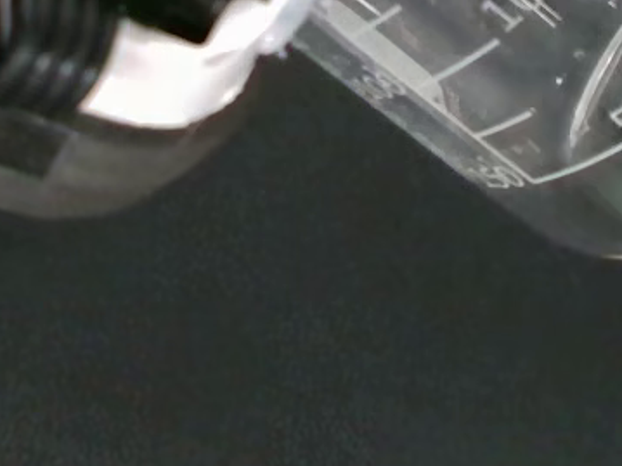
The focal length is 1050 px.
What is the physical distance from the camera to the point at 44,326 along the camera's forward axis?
0.803ft

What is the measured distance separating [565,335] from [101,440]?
0.134 metres

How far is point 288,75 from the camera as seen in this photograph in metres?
0.268

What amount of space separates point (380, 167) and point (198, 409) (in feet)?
0.257

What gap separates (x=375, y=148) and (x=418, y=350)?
0.181 feet

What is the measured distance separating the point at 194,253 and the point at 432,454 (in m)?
0.085

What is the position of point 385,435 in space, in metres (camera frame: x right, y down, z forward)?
(0.019, 0.053, 0.282)

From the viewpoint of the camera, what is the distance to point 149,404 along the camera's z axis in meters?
0.255

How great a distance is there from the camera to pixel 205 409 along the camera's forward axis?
26.1 cm

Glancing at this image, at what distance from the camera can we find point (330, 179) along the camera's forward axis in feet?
0.899

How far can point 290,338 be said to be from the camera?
270mm

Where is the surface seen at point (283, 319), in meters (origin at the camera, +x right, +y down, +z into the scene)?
(-0.007, 0.022, 0.269)

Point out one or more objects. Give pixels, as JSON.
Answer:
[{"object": "held beaker", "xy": [577, 77]}]

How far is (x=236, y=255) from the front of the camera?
264 mm

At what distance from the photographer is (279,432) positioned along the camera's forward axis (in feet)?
0.883

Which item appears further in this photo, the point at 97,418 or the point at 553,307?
the point at 553,307

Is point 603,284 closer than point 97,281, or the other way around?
point 97,281
